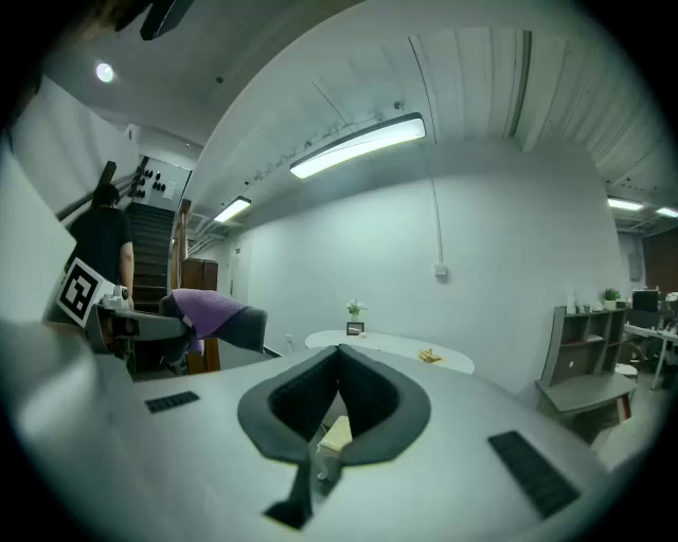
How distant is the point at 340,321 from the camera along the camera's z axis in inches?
64.25

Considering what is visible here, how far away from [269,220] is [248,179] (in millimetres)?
772

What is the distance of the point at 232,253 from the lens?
3276mm

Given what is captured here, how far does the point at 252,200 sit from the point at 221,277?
237.0cm

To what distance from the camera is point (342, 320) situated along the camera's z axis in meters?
1.62

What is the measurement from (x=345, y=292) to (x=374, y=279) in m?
0.33

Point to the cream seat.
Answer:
(337, 432)

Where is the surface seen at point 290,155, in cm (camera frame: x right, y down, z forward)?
(-53.7, -125.1, 146.3)

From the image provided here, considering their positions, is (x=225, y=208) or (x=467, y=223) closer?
(x=467, y=223)

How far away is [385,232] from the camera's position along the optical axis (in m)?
1.44

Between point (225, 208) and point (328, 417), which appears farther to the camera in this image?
point (225, 208)

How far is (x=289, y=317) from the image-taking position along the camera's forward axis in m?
2.06

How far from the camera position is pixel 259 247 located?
2.61 meters

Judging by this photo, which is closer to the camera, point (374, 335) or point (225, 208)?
point (374, 335)

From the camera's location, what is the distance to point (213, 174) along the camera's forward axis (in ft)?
4.46

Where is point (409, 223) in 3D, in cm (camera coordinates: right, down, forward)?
(60.8, -41.9, 132.4)

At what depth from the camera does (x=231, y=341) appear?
186mm

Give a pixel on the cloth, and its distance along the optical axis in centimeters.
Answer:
(213,311), 18.2 centimeters

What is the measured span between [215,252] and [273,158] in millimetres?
3978
